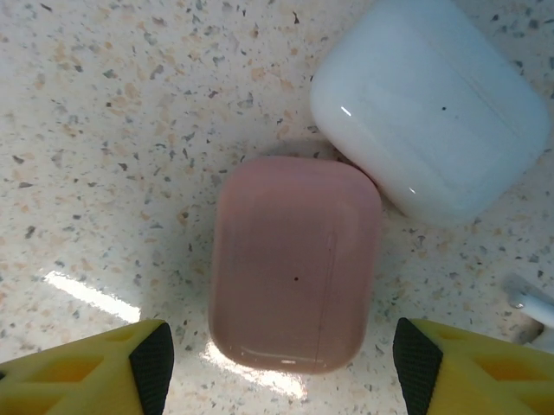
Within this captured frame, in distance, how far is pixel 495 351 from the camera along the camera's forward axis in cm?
6.9

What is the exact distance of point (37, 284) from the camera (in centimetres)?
10.5

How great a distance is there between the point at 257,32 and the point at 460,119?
6.0 cm

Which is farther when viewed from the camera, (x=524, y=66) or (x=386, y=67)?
(x=524, y=66)

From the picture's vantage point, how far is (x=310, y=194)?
84 millimetres

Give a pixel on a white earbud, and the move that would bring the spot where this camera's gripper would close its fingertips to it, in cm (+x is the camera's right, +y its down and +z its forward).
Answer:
(530, 300), offset (7.5, -0.7, 0.9)

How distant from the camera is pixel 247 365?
0.296 ft

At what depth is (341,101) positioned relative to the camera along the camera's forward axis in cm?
8.3

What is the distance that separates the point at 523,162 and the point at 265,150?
0.224 ft

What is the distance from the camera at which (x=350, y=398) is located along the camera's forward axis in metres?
0.113

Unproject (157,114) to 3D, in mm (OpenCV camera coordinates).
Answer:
(-35, -28, 99)

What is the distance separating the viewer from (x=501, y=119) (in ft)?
0.269

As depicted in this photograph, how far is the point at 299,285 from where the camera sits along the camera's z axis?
85 mm

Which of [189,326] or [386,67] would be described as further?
[189,326]

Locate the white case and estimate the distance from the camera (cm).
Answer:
[430, 108], 8.1 cm

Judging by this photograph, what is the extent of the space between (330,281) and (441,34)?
0.214ft

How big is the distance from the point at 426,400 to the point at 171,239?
0.079m

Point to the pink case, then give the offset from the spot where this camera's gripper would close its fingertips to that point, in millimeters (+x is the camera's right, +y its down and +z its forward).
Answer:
(294, 264), offset (3, -21, -8)

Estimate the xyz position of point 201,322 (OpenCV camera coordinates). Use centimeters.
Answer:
(-2.5, 3.6, 10.8)

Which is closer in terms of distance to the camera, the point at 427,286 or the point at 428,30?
the point at 428,30
